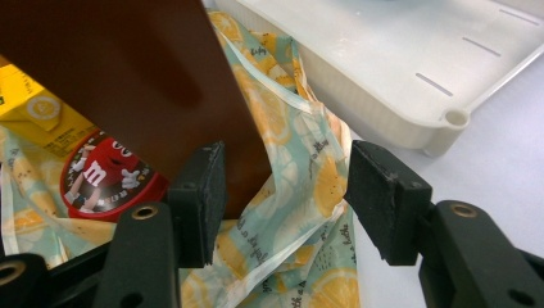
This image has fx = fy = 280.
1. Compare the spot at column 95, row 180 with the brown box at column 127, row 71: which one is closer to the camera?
brown box at column 127, row 71
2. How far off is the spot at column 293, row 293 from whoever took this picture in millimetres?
162
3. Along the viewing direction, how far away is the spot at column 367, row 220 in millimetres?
86
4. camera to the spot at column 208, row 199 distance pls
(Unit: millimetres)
74
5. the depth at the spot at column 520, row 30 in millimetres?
251
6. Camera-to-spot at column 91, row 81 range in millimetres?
85
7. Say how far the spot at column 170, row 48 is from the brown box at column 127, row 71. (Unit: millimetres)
15
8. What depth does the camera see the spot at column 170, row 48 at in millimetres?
88
